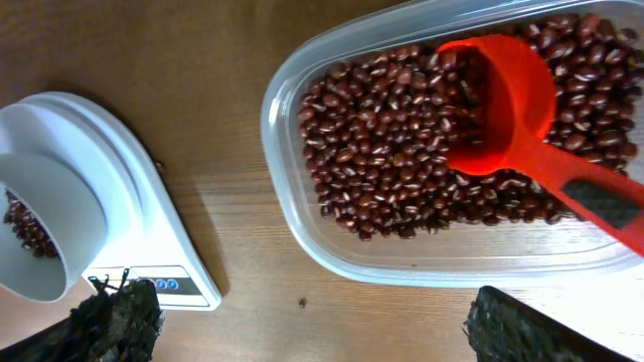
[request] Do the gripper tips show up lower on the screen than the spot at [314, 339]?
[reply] No
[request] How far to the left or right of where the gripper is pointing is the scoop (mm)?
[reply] Right by 78 mm
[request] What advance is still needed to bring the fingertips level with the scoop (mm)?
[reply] 10 mm
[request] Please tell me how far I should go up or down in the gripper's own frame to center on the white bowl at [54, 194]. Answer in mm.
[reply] Down by 27 mm
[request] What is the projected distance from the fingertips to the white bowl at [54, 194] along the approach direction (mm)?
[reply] 119 mm
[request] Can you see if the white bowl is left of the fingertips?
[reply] Yes
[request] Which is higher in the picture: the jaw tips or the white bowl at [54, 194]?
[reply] The white bowl at [54, 194]
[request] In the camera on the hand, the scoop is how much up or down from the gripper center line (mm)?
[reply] Up by 30 mm
